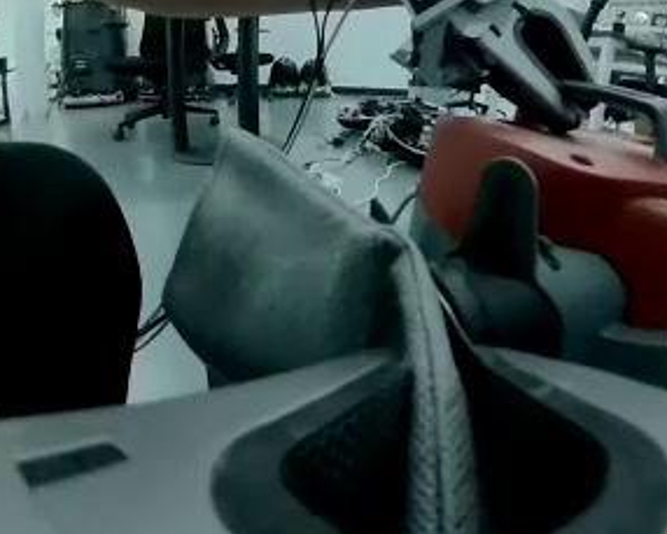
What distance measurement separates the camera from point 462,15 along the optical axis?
0.180 m

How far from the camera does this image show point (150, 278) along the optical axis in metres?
0.867

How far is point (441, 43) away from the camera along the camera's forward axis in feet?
0.668

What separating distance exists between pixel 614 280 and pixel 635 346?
0.033 m

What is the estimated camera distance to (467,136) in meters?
0.184

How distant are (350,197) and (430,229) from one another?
105.1cm

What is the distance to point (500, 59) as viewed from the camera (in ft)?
0.613

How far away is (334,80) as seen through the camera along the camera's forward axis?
13.056 feet

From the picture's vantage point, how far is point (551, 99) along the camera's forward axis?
0.616 feet

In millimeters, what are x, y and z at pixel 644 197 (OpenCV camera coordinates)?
(140, -25, 117)

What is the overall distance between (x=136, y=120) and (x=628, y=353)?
2.504 m

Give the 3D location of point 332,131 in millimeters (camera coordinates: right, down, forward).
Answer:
(-37, -847, 2165)

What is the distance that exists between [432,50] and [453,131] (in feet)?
0.246

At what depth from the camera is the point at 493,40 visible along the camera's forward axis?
0.602ft

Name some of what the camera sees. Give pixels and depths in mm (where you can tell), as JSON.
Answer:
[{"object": "dust bag", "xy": [297, 260]}, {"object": "vacuum cleaner", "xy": [612, 201], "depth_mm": 122}]
